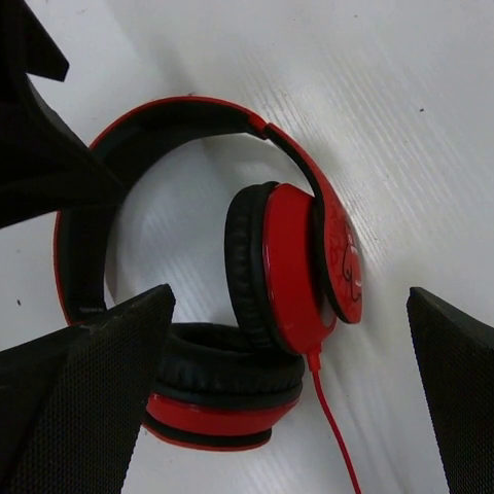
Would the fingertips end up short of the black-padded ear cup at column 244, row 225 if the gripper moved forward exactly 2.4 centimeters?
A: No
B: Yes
B: Yes
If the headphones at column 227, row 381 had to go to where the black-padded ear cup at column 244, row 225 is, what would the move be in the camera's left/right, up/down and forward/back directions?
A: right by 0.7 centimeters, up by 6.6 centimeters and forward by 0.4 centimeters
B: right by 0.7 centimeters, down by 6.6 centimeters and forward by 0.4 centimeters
A: right by 0.7 centimeters, up by 6.6 centimeters and forward by 0.4 centimeters
